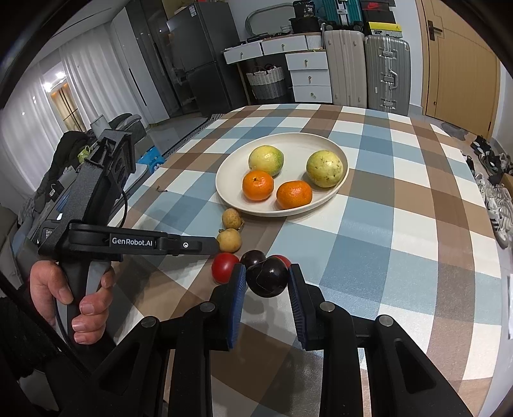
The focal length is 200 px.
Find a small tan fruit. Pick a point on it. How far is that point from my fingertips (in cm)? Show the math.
Where the fingertips would meet: pixel (267, 276), depth ~ 12.9 cm
Small tan fruit: pixel (230, 242), depth ~ 21.1 cm
Ahead = object depth - fingertip depth = 21.1 - 12.9 = 8.2 cm
Right of the fingertips ~ -3.9 cm
Down from the fingertips ~ -1.4 cm
Distance = sqrt(ahead**2 + right**2 + down**2) = sqrt(8.2**2 + (-3.9)**2 + (-1.4)**2) = 9.2 cm
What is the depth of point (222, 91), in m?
1.983
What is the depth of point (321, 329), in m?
0.070
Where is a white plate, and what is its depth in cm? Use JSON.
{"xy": [296, 147], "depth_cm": 33.1}
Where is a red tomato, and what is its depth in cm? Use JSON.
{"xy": [223, 264], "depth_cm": 18.8}
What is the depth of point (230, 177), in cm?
30.7
